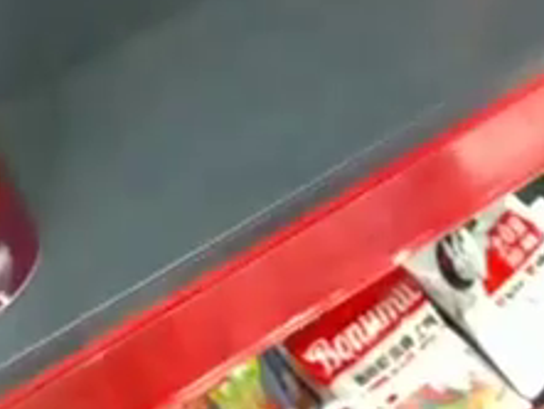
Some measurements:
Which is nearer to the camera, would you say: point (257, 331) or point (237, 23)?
Point (257, 331)
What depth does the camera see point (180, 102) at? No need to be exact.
352 mm
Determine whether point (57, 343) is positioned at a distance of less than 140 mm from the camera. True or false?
False
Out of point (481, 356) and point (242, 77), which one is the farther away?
Point (481, 356)
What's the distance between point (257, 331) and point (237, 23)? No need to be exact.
156 mm
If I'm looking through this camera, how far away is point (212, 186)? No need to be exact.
317 mm
